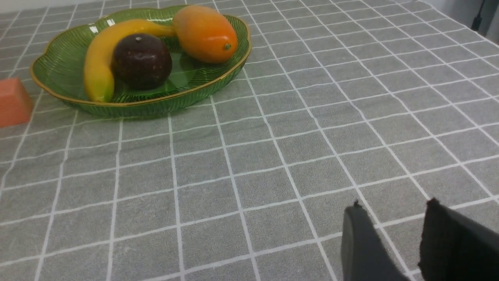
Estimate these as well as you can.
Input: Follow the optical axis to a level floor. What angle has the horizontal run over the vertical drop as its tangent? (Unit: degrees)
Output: 50
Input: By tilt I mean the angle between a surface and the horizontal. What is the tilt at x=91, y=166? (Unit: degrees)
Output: 0
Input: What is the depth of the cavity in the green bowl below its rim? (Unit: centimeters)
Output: 4.1
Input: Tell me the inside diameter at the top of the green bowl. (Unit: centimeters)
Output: 23.1
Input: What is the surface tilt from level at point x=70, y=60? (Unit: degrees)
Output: 45
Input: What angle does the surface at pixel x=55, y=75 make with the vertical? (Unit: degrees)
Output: 35
